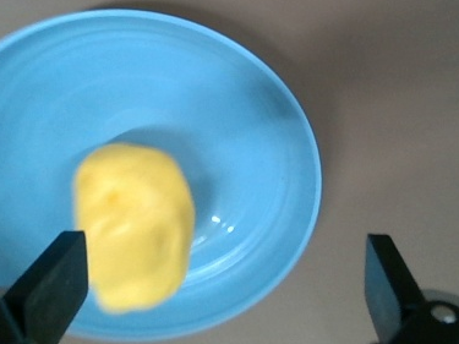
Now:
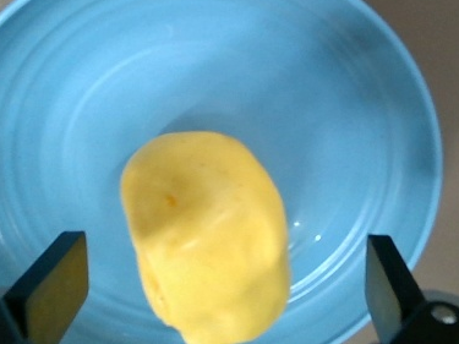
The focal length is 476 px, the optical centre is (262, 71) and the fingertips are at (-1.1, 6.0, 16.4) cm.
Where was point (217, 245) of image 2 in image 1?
[138, 236]
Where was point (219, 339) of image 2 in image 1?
[124, 303]
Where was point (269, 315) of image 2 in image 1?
[166, 291]
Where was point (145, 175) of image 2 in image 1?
[96, 174]
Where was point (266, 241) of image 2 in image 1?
[174, 239]
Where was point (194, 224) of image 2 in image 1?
[125, 218]
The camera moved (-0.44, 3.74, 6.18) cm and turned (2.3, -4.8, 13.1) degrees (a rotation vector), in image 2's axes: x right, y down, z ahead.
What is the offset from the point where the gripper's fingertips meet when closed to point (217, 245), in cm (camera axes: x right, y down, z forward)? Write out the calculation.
In image 1: (138, 236)
Lens distortion: small
Without the rotation = (138, 236) rotated by (-2.3, 4.8, -13.1) degrees = (220, 274)
Disparity in y = 274 - 245 = 29 px
Pixels from centre = 274 - 71 = 203 px
Depth = (focal length · move down - pixels from centre · move ahead) / disparity = (476 · 3.74 - 203 · 6.18) / 29 = (1780.24 - 1254.54) / 29 = 525.7 / 29 = 18.1 cm
Right of the camera = (x - centre x) · depth / focal length = (217 - 262) · 18.1 / 476 = -1.7 cm
Down from the camera = (y - centre y) · depth / focal length = (245 - 71) · 18.1 / 476 = 6.6 cm
Offset = (right, down, depth) - fingertips = (-1.7, 6.6, 18.1) - (-1.1, 6.0, 16.4) = (-0.6, 0.6, 1.7) cm
Would the fingertips close on that exact spot? no
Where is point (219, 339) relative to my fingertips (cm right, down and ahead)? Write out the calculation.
In image 1: (124, 303)
Lens distortion: small
Without the rotation = (124, 303) rotated by (-2.3, 4.8, -13.1) degrees = (222, 344)
Disparity in y = 344 - 339 = 5 px, too small to triangulate
Estimated depth ≈ 18.2 cm
Right of the camera ≈ -1.7 cm
Down from the camera ≈ 10.4 cm
Offset = (right, down, depth) - fingertips = (-1.7, 10.4, 18.2) - (-1.1, 6.0, 16.4) = (-0.6, 4.4, 1.8) cm
Would the fingertips close on that exact spot? no
